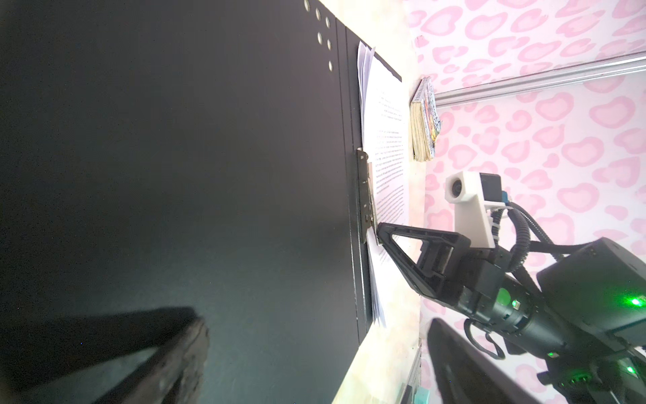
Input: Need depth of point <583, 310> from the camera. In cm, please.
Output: ~19 cm
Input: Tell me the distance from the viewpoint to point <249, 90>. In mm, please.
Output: ~118 mm
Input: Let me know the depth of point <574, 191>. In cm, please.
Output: ~58 cm
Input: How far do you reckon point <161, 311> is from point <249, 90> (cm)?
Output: ~10 cm
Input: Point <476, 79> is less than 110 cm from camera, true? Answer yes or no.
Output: yes
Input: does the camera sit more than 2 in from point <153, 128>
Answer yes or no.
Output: yes
